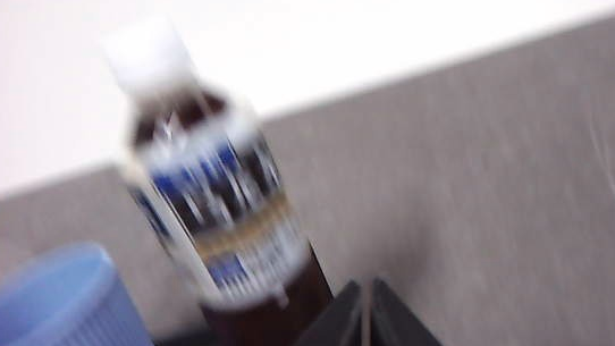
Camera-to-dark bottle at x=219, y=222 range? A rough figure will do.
approximately 21 cm
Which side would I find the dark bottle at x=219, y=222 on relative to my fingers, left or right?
left
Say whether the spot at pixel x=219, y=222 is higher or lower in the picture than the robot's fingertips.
higher
